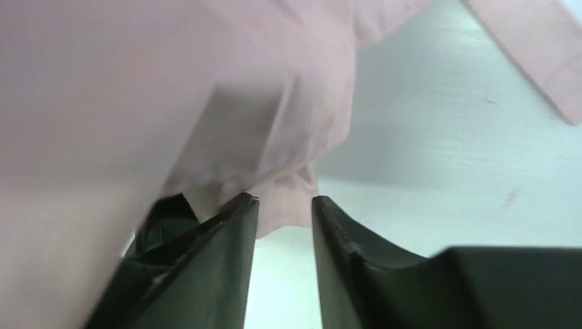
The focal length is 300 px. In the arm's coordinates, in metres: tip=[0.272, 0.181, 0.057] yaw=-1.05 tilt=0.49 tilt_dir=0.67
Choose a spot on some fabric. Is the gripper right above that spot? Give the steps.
Fabric: pixel (172, 96)
Spot straight below the gripper: (288, 172)
Offset right in the picture ~ -0.066 m
Offset up in the picture ~ 0.045 m
Picture right, in the arm's axes = (cos(yaw), sin(yaw)) = (cos(-1.05), sin(-1.05)) = (0.498, -0.867)
Picture up, in the arm's axes = (-sin(yaw), cos(yaw)) = (0.867, 0.498)
Move = offset right * picture right + offset up * picture up = -0.066 * (0.498, -0.867) + 0.045 * (0.867, 0.498) = (0.006, 0.080) m
Goal = tip + move = (0.272, 0.181) + (0.006, 0.080) = (0.278, 0.261) m
Length of the move = sqrt(0.006**2 + 0.080**2) = 0.080 m
Lined up (within 0.02 m)? 0.080 >= 0.02, so no
